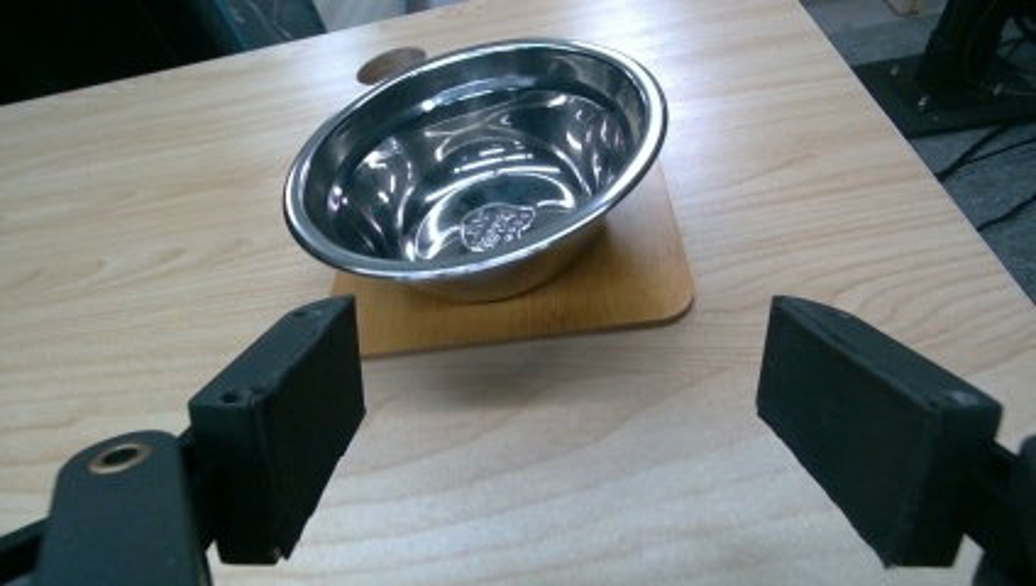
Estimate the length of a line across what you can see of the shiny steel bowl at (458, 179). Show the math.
Physical size ≈ 12.4 cm
Edge pixels: (315, 256), (656, 85)
Size in the image = √((656 - 315)² + (256 - 85)²) = 381 px
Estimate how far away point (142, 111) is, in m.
0.410
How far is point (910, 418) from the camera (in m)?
0.065
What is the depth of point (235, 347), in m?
0.216
